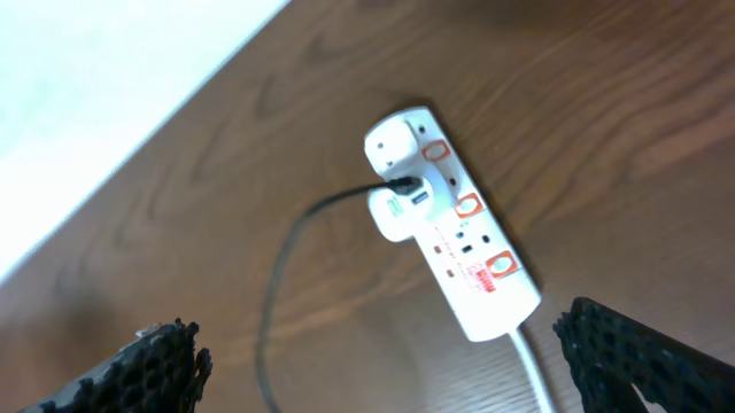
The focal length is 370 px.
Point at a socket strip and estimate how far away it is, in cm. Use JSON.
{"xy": [440, 216], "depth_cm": 31.7}
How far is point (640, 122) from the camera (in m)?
0.280
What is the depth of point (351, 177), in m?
0.390
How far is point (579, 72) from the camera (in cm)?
30.0
